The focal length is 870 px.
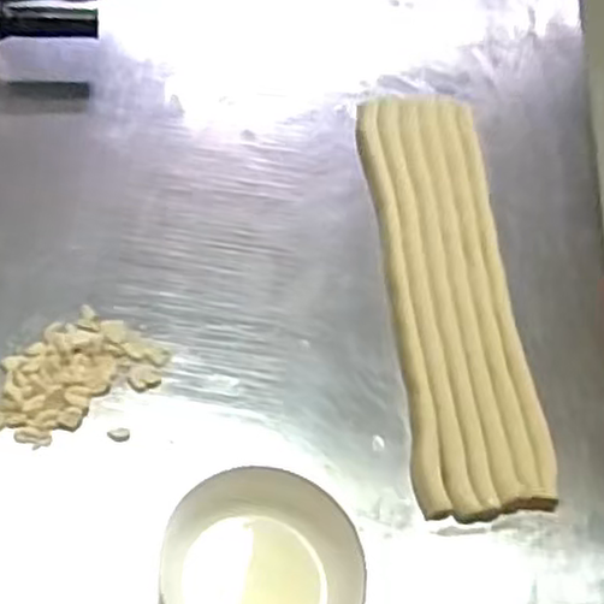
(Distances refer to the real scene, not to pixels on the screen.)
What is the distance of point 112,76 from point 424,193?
337 millimetres

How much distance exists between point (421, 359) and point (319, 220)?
0.174 m

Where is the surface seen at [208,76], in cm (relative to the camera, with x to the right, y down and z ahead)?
(-9.8, -23.4, 90.6)

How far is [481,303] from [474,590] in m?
0.242

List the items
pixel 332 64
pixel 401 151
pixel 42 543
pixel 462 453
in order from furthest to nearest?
pixel 332 64
pixel 401 151
pixel 462 453
pixel 42 543

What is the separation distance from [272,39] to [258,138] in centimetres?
14.9

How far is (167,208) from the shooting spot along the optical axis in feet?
2.656

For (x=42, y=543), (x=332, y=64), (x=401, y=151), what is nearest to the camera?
(x=42, y=543)

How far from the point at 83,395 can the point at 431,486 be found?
11.10 inches

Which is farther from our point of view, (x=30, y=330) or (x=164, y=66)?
(x=164, y=66)

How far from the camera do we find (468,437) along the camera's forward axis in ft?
2.312

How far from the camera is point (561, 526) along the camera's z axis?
0.697 meters

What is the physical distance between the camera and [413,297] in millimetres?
774

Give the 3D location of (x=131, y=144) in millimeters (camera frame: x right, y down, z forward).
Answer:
(-166, -153, 840)

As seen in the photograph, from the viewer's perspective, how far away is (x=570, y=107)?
94.6cm

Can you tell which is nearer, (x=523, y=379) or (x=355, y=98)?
(x=523, y=379)

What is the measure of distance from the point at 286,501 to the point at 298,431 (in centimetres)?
12.6

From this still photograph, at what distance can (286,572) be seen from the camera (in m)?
0.561

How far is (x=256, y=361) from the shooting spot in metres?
0.734

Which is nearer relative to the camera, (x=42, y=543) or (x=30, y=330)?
(x=42, y=543)

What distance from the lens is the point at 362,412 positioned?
2.360 feet

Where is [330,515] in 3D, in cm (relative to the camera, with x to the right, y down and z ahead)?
(1.8, 14.3, 58.2)

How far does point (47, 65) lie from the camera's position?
0.875 m
